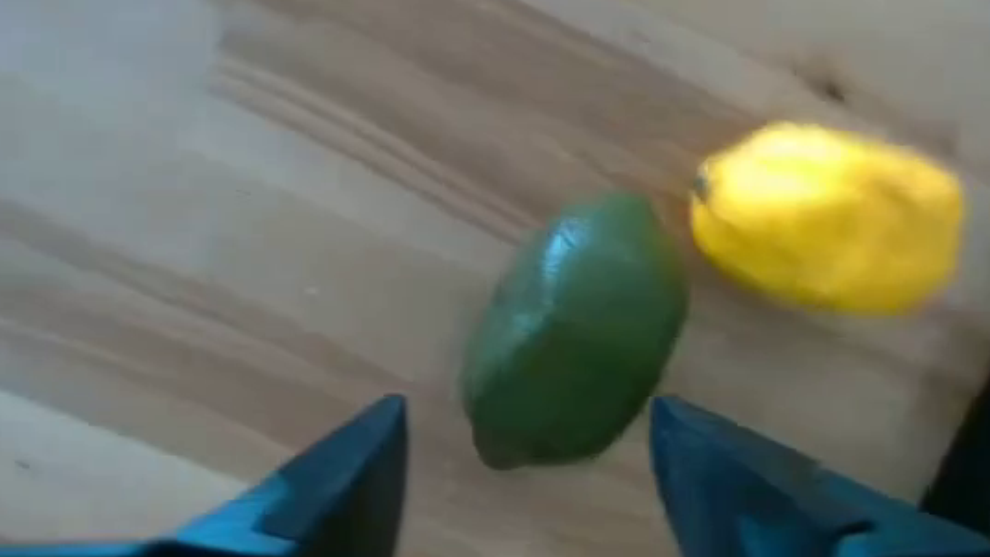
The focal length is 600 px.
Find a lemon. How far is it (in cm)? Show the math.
Location: (828, 216)
Edges: (808, 306), (845, 131)
Size in the image = √((845 - 808)² + (306 - 131)²) = 179 px
True size ≈ 4.4 cm
Depth = focal length × true size / size in the image = 600 × 4.4 / 179 = 14.7 cm
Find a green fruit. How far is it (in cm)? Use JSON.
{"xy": [576, 329], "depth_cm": 13.3}
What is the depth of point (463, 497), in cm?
18.7
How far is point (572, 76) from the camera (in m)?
0.171
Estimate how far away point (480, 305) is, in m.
0.179
